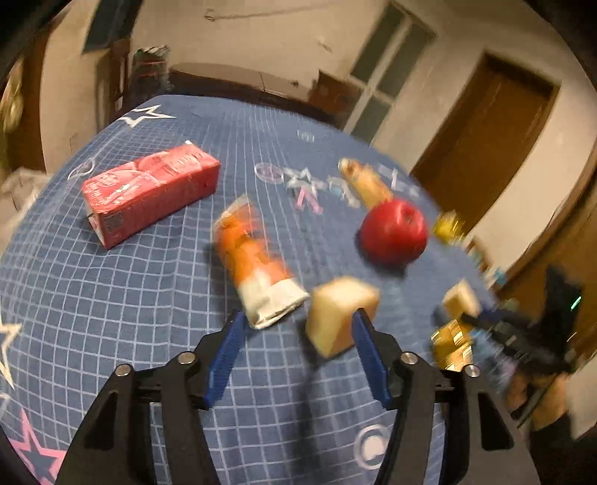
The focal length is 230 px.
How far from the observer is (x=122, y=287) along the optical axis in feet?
0.41

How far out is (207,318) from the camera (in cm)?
14.1

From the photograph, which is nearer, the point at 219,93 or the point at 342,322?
the point at 342,322

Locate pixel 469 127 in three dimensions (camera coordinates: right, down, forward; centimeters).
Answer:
(157.4, -116.7, 141.0)

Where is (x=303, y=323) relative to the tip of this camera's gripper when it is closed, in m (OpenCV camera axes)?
(0.004, 0.018, 0.038)

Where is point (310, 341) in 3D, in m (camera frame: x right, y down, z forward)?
(0.009, 0.064, 0.159)

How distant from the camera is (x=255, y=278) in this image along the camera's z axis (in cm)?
13.8

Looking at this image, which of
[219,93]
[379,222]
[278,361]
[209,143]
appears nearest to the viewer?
[278,361]

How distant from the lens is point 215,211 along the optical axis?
210 mm

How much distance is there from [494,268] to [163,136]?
5.779 ft

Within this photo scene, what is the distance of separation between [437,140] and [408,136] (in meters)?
0.40

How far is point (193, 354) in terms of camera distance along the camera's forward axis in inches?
2.87

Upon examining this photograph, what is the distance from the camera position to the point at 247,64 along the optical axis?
1421 mm

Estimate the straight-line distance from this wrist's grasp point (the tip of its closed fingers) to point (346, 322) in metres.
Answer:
0.03

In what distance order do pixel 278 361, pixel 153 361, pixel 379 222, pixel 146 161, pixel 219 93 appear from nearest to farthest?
pixel 153 361
pixel 278 361
pixel 146 161
pixel 379 222
pixel 219 93

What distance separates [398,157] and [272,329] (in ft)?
8.05

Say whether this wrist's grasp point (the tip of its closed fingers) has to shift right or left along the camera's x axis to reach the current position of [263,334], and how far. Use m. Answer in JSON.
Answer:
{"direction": "left", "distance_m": 0.024}

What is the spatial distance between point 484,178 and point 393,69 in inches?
55.12

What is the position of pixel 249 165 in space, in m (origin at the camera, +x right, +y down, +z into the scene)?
(-0.067, -0.120, 0.290)

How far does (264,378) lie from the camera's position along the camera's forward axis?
0.13 m

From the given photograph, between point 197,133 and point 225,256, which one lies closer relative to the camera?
point 225,256

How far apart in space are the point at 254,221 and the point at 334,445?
20.5 centimetres

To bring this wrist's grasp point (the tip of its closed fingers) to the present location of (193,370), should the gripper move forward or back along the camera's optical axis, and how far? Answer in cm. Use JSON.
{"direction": "back", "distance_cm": 6.3}

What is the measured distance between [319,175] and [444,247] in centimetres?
28.3

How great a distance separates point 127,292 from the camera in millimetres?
125

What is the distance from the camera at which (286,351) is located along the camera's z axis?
149 mm

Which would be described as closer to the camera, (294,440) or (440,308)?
(294,440)
